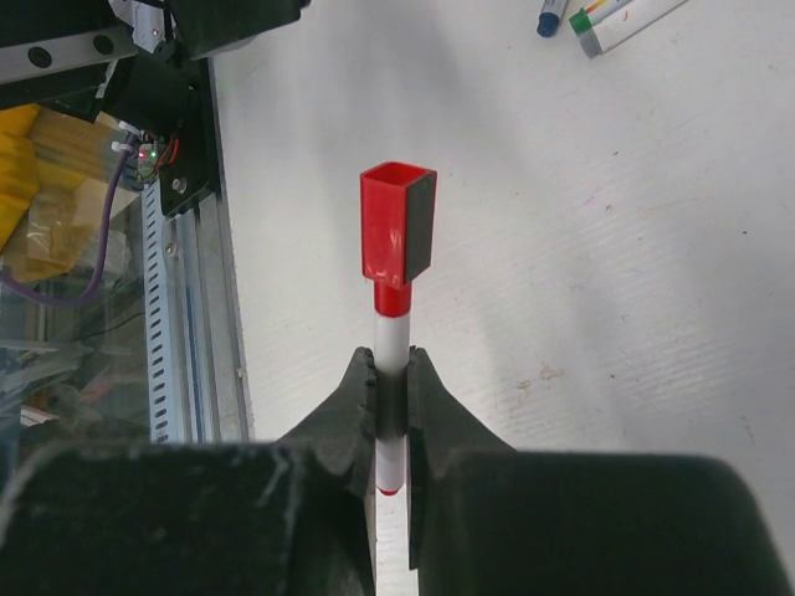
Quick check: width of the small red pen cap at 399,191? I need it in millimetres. Somewhere near 15 millimetres.
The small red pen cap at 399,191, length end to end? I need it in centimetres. Looks like 2.6 centimetres.
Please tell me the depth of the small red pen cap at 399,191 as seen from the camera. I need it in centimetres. 9.3 centimetres from the camera.
